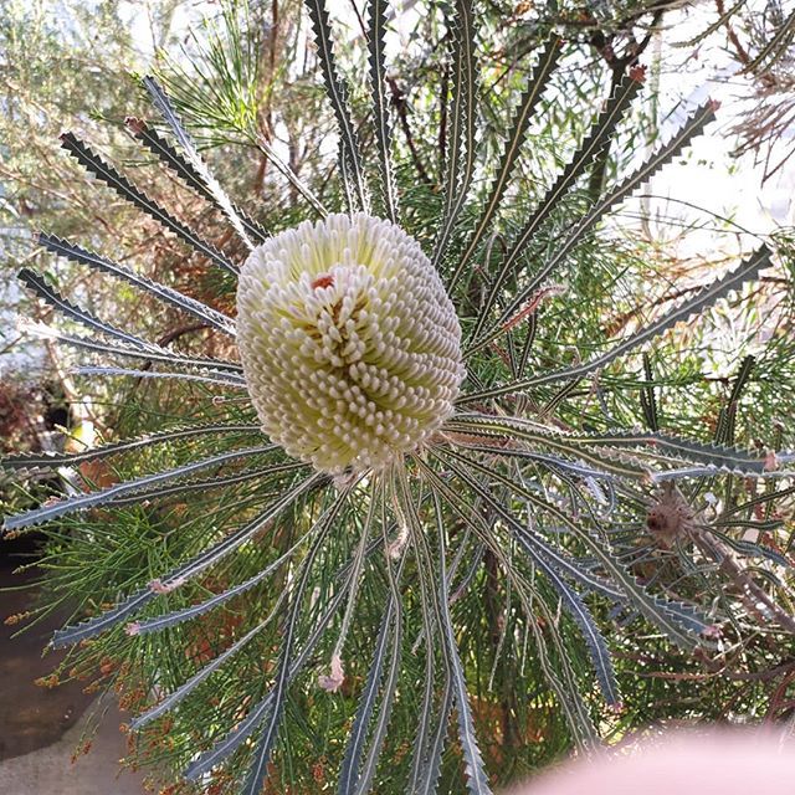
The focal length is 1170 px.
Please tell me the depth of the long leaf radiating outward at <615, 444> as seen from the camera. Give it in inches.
17.2 inches
